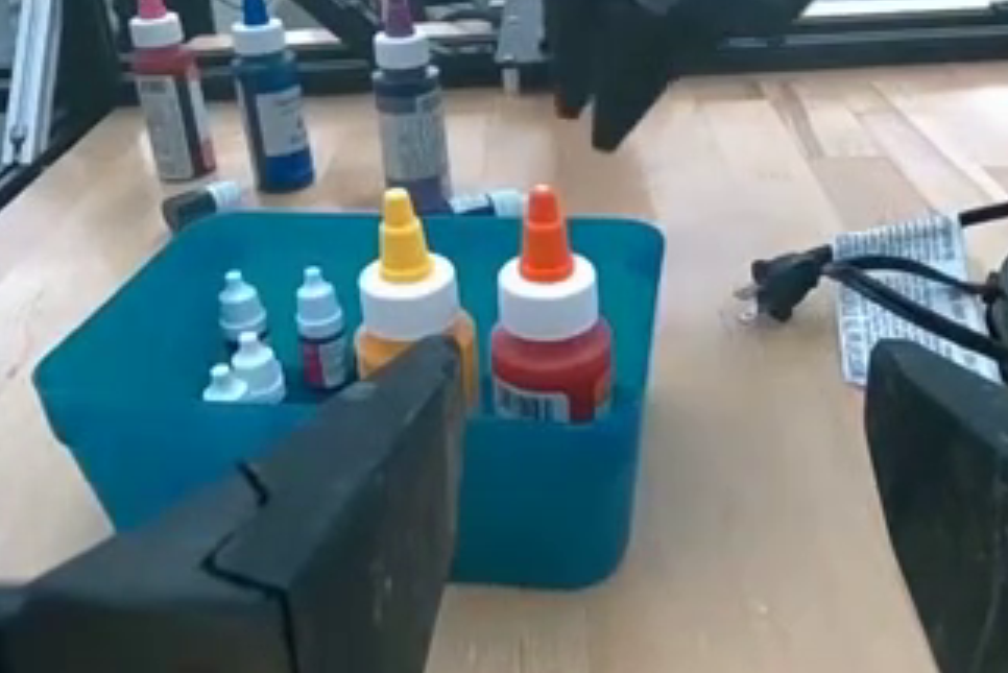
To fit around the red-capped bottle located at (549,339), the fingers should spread one inch.
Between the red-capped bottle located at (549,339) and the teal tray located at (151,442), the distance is five inches.
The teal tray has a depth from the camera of eleven inches.
